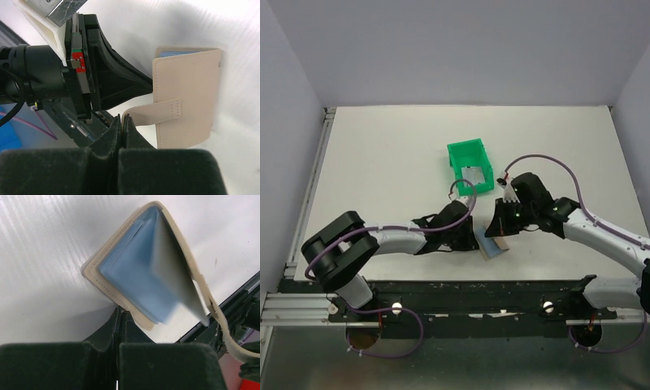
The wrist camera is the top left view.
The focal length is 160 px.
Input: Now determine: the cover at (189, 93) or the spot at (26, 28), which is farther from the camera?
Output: The spot at (26, 28)
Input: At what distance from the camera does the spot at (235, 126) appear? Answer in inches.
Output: About 7.3 in
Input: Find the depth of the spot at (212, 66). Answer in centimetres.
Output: About 16.6 cm
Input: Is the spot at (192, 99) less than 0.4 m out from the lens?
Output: Yes
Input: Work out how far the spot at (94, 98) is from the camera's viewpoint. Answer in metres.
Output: About 0.178 m
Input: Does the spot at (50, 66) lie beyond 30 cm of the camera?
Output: No
